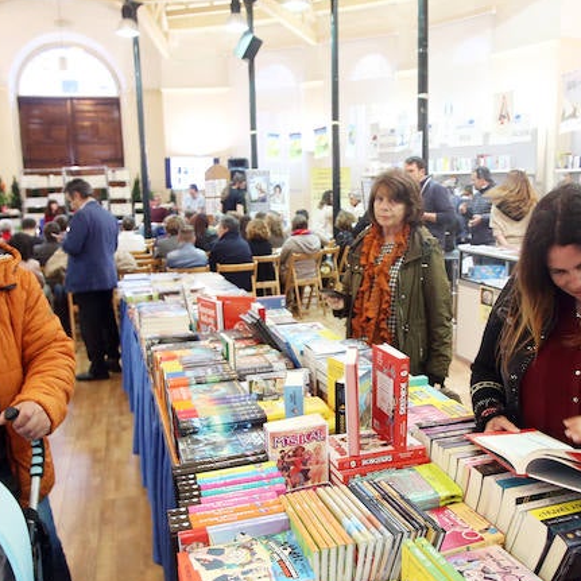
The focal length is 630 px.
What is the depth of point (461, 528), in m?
1.543
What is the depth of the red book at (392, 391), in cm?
188.8
